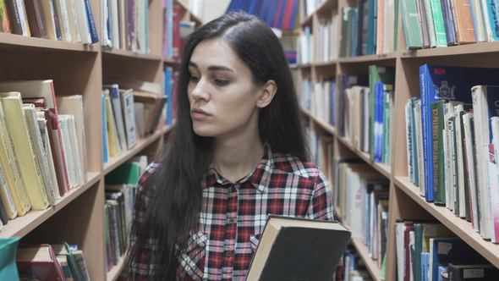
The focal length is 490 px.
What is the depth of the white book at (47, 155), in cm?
111.0
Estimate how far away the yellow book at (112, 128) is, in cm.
179.3
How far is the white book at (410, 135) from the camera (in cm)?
142.9
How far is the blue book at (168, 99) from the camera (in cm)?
297.5
